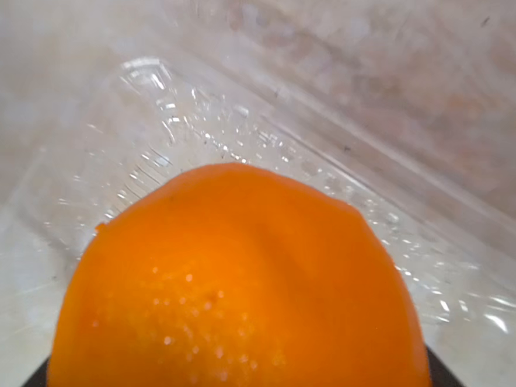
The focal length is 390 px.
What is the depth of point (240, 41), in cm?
21.7
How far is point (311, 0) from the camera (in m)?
0.216
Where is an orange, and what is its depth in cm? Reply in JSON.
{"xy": [237, 361], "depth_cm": 6.3}
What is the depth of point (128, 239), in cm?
7.5
